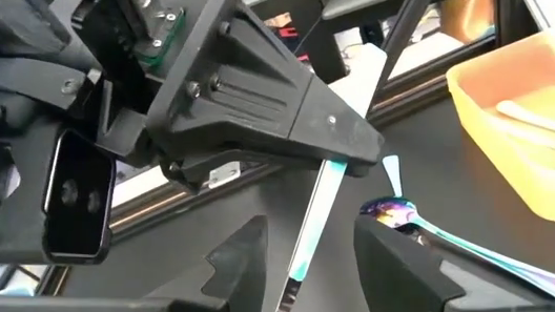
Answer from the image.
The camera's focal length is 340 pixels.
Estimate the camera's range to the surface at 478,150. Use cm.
35.7 cm
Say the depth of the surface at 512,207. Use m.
0.294 m
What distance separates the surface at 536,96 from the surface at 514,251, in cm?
20.5 cm
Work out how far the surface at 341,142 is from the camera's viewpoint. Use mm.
127 mm
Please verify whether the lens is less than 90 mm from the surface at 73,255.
no
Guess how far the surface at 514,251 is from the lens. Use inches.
10.4 in
